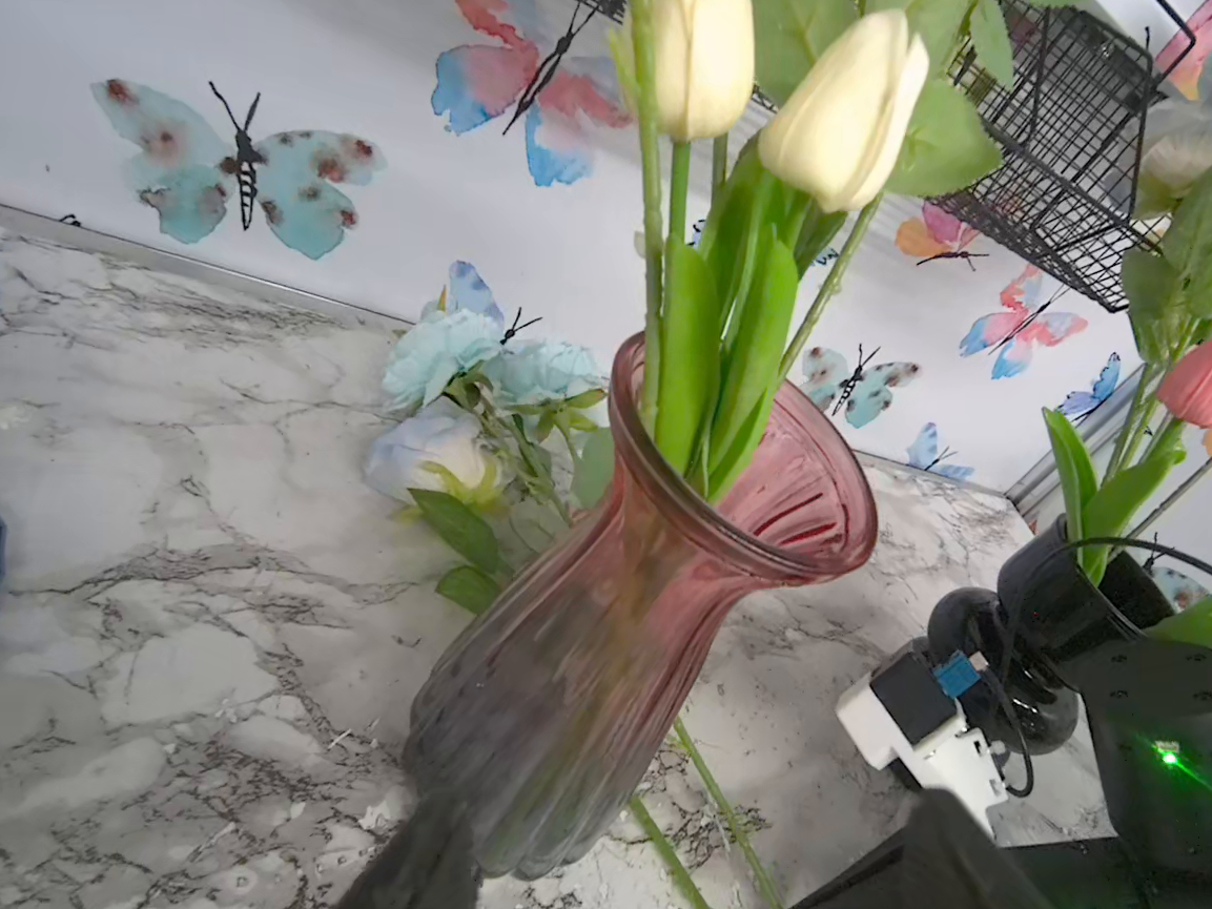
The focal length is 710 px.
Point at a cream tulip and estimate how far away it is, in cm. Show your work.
Location: (833, 139)
Endpoints: (809, 72), (902, 142)
Span in the image = √((902 - 809)² + (142 - 72)²) = 116 px
Physical span ≈ 2.7 cm
Depth = focal length · physical span / span in the image = 710 · 2.7 / 116 = 16.5 cm
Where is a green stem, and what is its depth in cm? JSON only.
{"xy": [664, 848], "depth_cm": 34.7}
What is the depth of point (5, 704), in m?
0.26
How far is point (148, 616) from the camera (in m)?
0.30
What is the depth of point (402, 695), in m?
0.33
